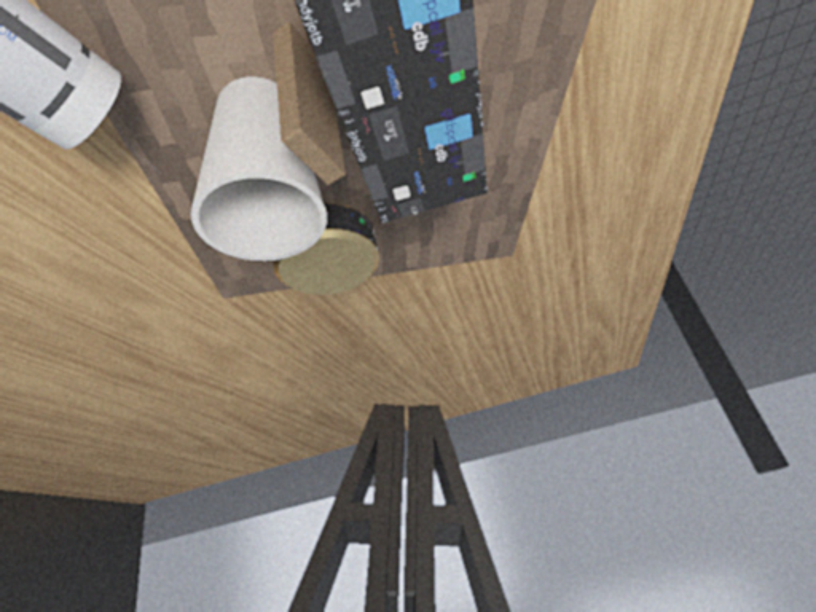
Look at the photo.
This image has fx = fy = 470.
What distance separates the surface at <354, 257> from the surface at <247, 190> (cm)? 10.9
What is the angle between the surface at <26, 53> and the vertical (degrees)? 41
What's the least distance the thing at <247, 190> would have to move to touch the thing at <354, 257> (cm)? 5.5
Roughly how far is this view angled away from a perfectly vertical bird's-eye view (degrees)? 60
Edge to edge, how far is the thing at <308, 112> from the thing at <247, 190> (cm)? 0.8
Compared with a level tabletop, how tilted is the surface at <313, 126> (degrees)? 90
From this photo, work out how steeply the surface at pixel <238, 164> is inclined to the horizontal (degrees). 84
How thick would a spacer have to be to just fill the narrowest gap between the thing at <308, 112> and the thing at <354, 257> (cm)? 9.9
